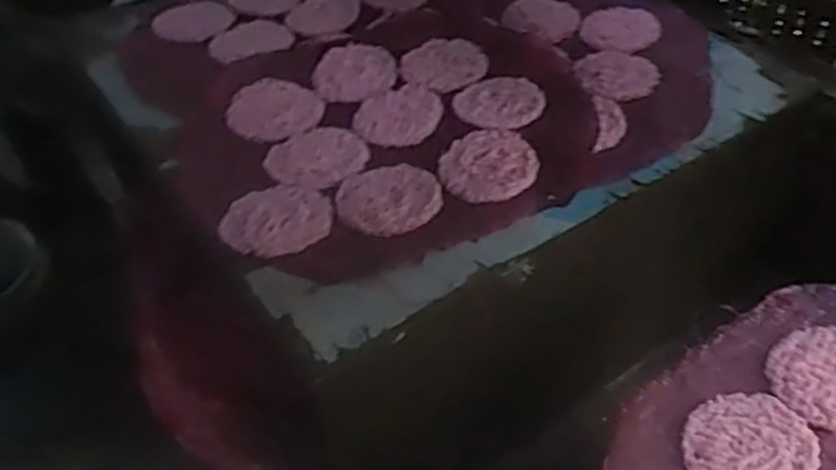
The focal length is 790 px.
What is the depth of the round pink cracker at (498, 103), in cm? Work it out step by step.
Endpoints: (451, 103), (546, 103)
Actual size: about 8.4 cm
Size in the image = 546 - 451 = 95 px
Depth = focal length * actual size / size in the image = 790 * 8.4 / 95 = 69.9 cm
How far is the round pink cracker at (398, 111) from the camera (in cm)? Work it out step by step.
Endpoints: (357, 133), (441, 100)
Actual size: about 8.0 cm
Size in the image = sqrt((441 - 357)^2 + (133 - 100)^2) = 90 px
Depth = focal length * actual size / size in the image = 790 * 8.0 / 90 = 70.2 cm
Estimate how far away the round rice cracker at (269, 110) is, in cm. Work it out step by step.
Endpoints: (226, 110), (324, 110)
Actual size: about 8.7 cm
Size in the image = 324 - 226 = 98 px
Depth = focal length * actual size / size in the image = 790 * 8.7 / 98 = 70.1 cm
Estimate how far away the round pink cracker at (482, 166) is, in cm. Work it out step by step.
Endpoints: (438, 166), (540, 166)
Actual size: about 8.2 cm
Size in the image = 540 - 438 = 102 px
Depth = focal length * actual size / size in the image = 790 * 8.2 / 102 = 63.5 cm
